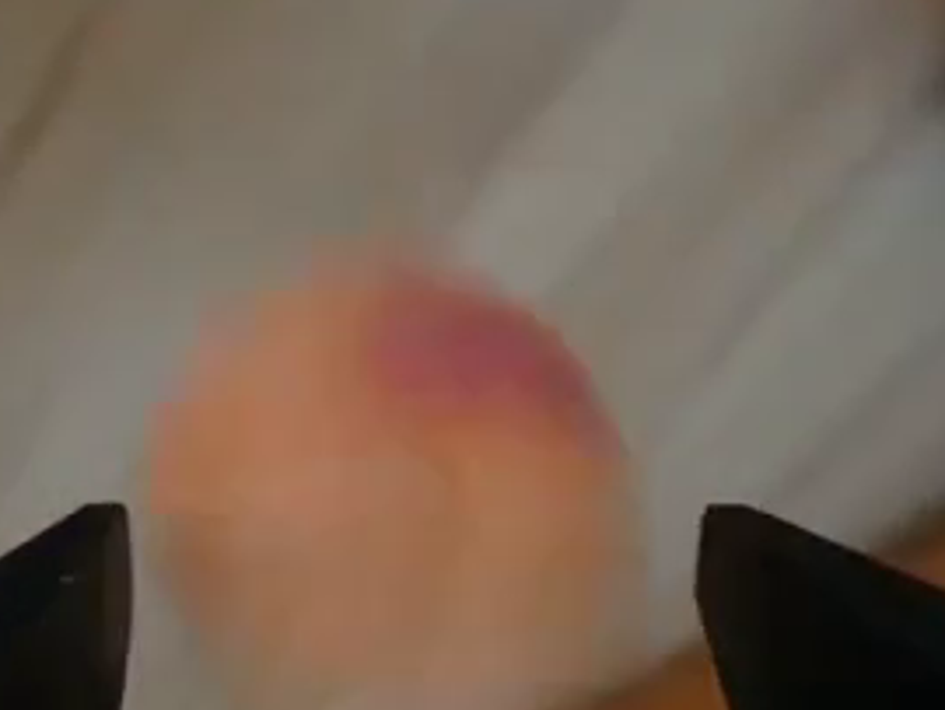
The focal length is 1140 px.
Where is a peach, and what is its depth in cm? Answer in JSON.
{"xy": [386, 470], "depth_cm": 21.8}
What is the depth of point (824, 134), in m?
0.20
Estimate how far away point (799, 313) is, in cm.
21.1
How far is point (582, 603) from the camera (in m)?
0.23
